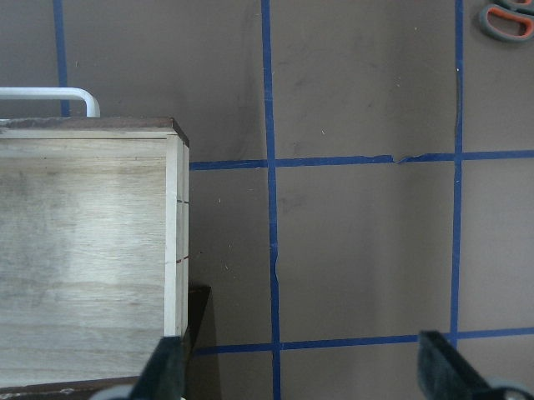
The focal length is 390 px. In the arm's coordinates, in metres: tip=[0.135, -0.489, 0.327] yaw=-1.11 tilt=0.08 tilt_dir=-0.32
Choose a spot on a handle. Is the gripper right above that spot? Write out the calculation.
Handle: at (8, 93)
Going straight down, the gripper lands at: (265, 235)
Offset right in the picture ≈ -0.225 m
Offset up in the picture ≈ 0.150 m
Picture right, in the arm's axes = (cos(yaw), sin(yaw)) = (cos(-1.11), sin(-1.11)) = (0.445, -0.896)
Picture up, in the arm's axes = (-sin(yaw), cos(yaw)) = (0.896, 0.445)
Move = offset right × picture right + offset up × picture up = -0.225 × (0.445, -0.896) + 0.150 × (0.896, 0.445) = (0.034, 0.268) m
Goal = tip + move = (0.135, -0.489) + (0.034, 0.268) = (0.169, -0.221) m
Length of the move = √(0.034² + 0.268²) = 0.270 m
Lined up (within 0.02 m)? 0.270 ≥ 0.02, so no
